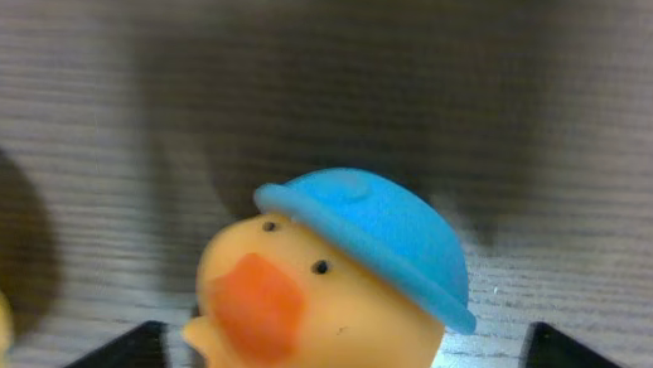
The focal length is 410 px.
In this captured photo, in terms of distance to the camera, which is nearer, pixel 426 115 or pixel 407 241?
pixel 407 241

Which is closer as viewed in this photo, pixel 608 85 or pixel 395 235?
pixel 395 235

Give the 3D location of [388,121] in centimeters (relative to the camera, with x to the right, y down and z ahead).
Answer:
(1.7, -1.7, 11.0)

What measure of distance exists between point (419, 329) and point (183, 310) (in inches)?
3.15

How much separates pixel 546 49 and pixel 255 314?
0.096m

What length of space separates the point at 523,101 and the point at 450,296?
0.062 m

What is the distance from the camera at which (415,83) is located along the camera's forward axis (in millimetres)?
107

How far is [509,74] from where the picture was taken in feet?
0.348

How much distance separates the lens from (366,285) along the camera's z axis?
7.0 centimetres

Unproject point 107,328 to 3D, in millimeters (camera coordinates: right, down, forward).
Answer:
(-67, 45, 126)

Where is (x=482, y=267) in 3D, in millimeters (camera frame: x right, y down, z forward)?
(46, 25, 118)

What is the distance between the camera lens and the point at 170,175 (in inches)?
4.52

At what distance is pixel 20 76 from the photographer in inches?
4.35

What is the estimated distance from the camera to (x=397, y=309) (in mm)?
70

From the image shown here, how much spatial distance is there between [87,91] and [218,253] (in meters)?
0.065

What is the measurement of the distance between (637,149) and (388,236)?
0.278ft

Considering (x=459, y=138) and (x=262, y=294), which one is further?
(x=459, y=138)

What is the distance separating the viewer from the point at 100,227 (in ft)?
0.390

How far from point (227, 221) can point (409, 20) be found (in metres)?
0.072

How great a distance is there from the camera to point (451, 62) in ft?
0.347

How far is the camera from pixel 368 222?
72mm
